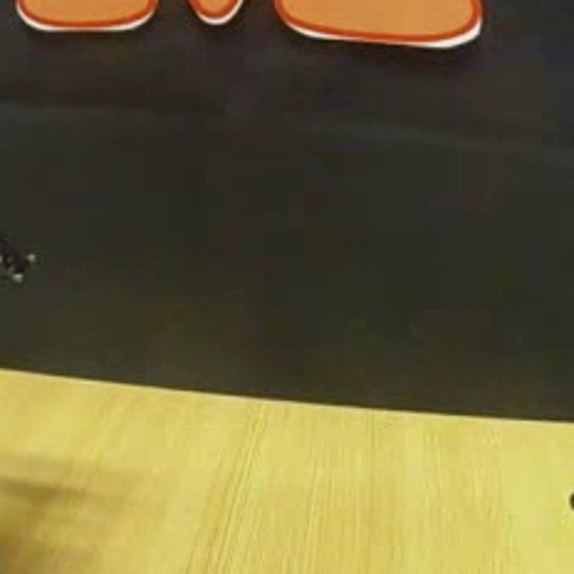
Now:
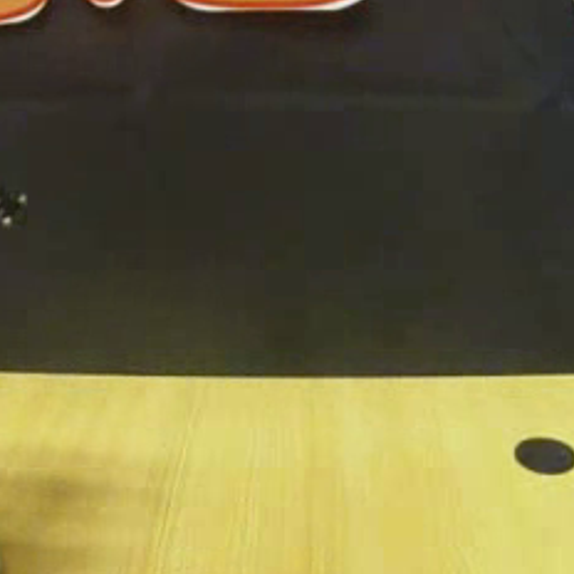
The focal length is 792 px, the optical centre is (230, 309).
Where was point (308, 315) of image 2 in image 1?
[379, 347]
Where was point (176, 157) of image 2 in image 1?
[268, 179]
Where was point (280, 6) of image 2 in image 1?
[389, 39]
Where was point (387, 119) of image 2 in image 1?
[481, 160]
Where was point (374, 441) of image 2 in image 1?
[435, 478]
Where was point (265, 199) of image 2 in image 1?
[352, 228]
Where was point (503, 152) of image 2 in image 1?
out of view
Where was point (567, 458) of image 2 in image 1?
out of view
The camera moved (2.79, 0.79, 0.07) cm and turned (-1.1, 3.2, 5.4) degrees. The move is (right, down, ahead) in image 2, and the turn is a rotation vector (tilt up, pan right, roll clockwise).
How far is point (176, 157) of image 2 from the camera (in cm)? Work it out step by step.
Same point in image 1: (268, 179)
Lens distortion: too large to triangulate
Depth by eye: about 63.7 cm
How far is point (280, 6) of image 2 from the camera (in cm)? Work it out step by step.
Same point in image 1: (389, 39)
Lens distortion: too large to triangulate
Depth by eye: about 56.2 cm
